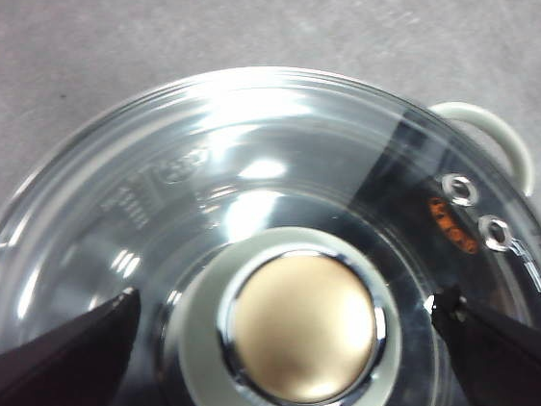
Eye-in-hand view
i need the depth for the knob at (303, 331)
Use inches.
Approximately 4.7 in.
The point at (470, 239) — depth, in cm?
Approximately 20.9 cm.
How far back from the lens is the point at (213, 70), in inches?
Approximately 14.7 in.
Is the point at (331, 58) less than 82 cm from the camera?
Yes.
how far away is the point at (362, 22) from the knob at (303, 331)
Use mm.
Approximately 356 mm.
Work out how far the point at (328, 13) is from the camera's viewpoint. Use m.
Approximately 0.405 m.
